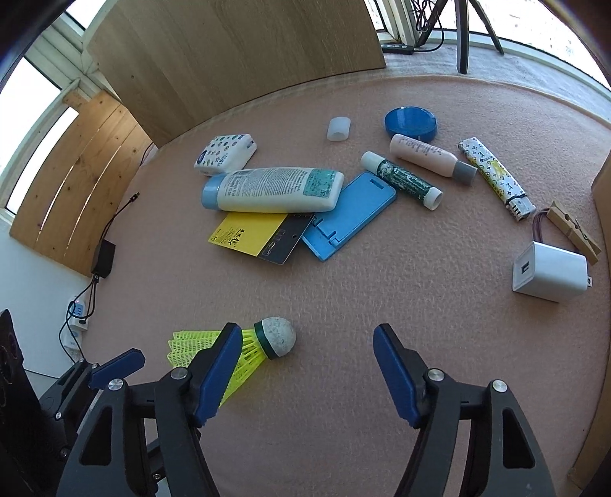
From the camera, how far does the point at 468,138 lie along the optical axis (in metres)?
0.14

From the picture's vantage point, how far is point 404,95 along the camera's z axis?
0.20m

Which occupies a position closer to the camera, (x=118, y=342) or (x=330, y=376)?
(x=330, y=376)

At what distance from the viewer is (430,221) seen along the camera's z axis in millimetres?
146

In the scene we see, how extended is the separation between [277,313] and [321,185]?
0.323 feet

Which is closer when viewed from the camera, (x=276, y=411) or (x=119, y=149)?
(x=276, y=411)

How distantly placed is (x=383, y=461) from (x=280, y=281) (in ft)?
0.48

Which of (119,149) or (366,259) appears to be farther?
(119,149)

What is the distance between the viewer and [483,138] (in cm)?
14.6

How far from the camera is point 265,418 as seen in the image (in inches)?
5.56

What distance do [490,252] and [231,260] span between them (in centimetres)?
20.6

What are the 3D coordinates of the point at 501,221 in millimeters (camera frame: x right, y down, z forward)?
(138, -31, 122)

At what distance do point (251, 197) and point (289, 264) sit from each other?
6.5cm

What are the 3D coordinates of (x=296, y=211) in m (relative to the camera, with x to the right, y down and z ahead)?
(-0.008, -0.041, 0.178)

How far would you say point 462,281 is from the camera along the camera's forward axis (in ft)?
0.41

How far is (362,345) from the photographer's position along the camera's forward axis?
0.14 metres

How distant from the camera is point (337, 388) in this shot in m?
0.13
